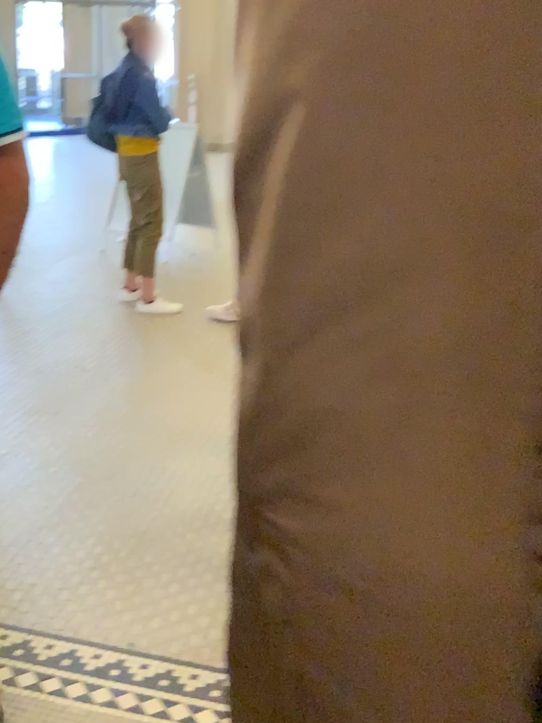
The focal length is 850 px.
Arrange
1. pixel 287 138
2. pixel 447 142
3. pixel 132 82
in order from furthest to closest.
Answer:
pixel 132 82 > pixel 287 138 > pixel 447 142

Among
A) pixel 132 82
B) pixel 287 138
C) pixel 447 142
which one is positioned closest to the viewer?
pixel 447 142

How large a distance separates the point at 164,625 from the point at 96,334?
8.16 feet

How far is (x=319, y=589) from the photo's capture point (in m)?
0.40

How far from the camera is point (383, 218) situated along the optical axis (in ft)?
1.16

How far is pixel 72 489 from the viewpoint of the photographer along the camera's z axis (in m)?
2.89

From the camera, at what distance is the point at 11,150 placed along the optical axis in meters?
1.49

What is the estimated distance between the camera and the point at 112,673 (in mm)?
2052

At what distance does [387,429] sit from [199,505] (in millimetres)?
2515

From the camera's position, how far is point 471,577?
1.24 ft

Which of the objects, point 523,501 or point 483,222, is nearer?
point 483,222

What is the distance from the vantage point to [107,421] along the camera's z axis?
344 cm

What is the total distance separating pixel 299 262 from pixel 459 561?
0.15 meters

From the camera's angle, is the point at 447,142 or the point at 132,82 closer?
the point at 447,142

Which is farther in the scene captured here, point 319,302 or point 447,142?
point 319,302

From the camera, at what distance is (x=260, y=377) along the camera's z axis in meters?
0.41

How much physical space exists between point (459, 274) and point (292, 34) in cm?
12

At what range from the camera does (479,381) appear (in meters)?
0.36

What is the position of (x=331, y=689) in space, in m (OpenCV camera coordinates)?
(0.03, 0.15, 0.41)

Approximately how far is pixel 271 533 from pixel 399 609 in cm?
8

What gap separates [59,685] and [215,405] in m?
1.74

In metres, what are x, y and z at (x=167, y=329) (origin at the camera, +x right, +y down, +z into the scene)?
(-0.56, -0.17, 4.61)

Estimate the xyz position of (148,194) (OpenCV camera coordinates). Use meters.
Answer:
(-0.71, -0.97, 4.85)
